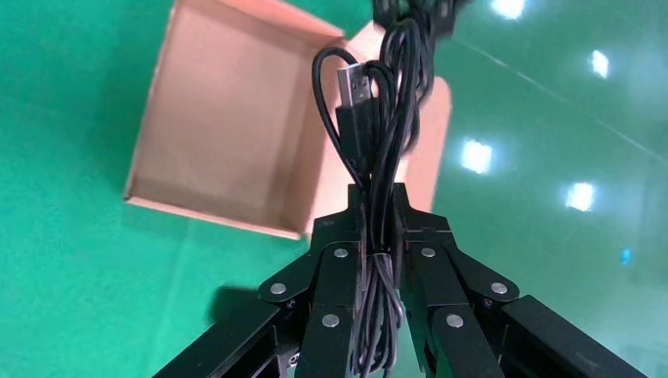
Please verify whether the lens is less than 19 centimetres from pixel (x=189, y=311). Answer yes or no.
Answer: No.
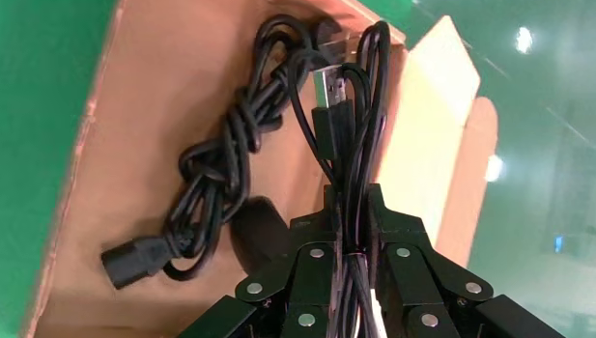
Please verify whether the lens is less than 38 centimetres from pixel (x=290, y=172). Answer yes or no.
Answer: Yes.
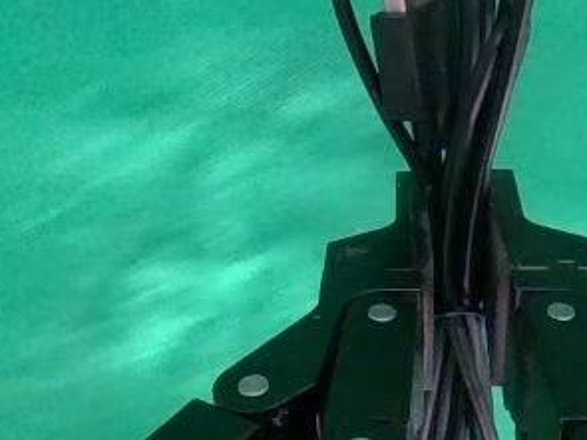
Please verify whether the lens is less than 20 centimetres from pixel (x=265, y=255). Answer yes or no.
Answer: No.
